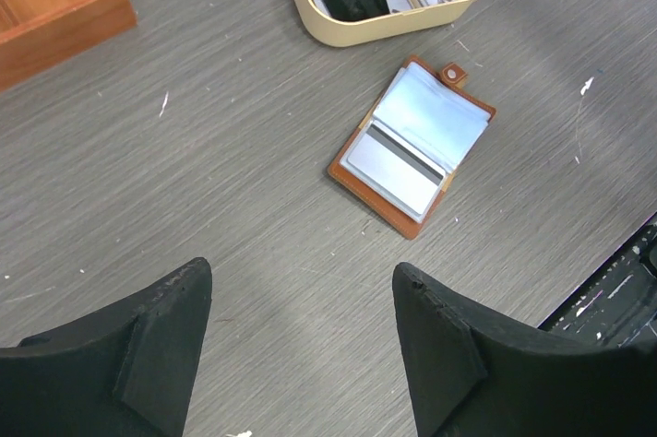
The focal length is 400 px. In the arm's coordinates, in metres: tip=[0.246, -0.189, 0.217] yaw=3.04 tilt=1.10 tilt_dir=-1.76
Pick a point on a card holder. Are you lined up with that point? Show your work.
Card holder: at (452, 76)
Going straight down, the gripper lands at: (268, 290)
Error right in the picture: about 0.172 m
Error up in the picture: about 0.203 m
Picture right, in the arm's axes = (cos(yaw), sin(yaw)) = (cos(3.04), sin(3.04)) = (-0.995, 0.101)
Picture up, in the arm's axes = (-sin(yaw), cos(yaw)) = (-0.101, -0.995)
Move = error right * picture right + error up * picture up = 0.172 * (-0.995, 0.101) + 0.203 * (-0.101, -0.995) = (-0.192, -0.185) m
New position = tip + move = (0.246, -0.189) + (-0.192, -0.185) = (0.054, -0.374) m
Distance to move = sqrt((-0.192)^2 + (-0.185)^2) = 0.267 m
Lined up (within 0.02 m)? 0.267 >= 0.02, so no
